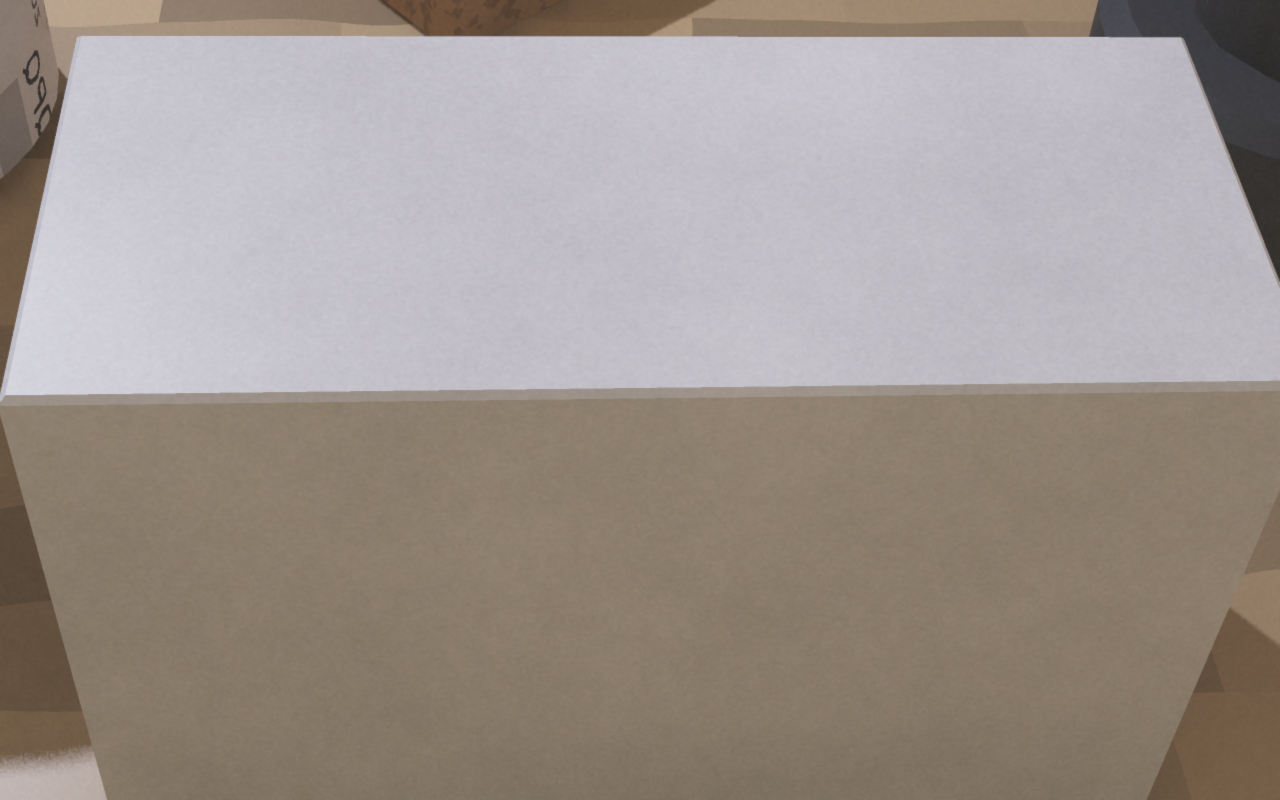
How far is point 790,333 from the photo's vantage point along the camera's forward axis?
22.3cm

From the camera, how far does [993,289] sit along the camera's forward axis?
0.229 metres

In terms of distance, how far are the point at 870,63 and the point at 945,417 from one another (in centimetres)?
5.7

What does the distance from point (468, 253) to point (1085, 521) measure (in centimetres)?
7.9

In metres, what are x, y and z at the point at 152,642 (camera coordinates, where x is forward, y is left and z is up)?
(0.243, 0.059, -0.029)

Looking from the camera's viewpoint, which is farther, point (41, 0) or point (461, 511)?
point (41, 0)

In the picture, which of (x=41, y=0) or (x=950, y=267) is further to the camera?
(x=41, y=0)

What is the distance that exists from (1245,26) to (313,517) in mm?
199

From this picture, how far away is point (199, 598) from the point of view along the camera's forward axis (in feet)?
0.779

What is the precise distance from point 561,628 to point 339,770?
0.042 m

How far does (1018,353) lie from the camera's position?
0.730 ft

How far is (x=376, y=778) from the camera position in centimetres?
26.8

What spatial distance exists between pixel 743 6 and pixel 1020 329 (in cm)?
20.2

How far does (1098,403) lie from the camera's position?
0.221 metres

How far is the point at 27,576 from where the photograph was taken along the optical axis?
0.305 metres

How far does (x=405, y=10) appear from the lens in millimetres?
402

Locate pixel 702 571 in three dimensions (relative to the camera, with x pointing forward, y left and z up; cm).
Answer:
(23.9, -0.7, -2.0)

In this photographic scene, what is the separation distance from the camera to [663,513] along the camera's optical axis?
0.231 m

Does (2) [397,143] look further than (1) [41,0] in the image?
No

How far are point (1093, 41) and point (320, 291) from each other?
0.354 ft

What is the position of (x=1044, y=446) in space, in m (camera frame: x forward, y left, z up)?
(0.226, -0.045, -0.005)
